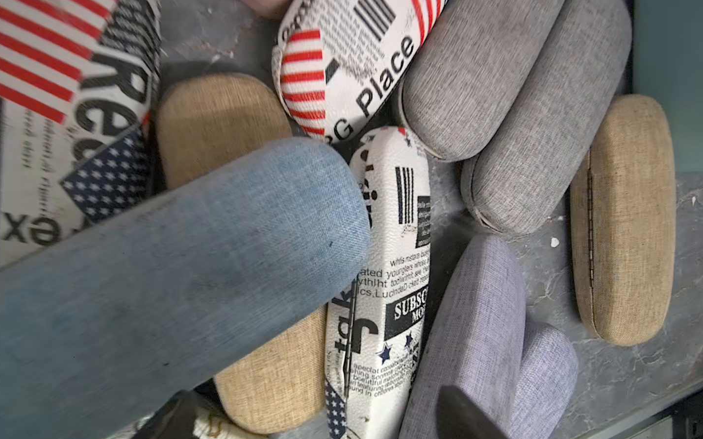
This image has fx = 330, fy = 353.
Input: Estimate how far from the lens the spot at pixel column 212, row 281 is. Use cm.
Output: approximately 10.2 cm
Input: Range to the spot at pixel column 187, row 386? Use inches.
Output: approximately 4.2 in
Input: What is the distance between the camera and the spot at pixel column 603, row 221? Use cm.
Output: approximately 23.4 cm
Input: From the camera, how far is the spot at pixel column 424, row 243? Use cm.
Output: approximately 17.0 cm
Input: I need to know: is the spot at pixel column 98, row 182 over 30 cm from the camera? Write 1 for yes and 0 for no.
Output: 0
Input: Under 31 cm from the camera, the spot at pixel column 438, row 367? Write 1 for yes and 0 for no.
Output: 1
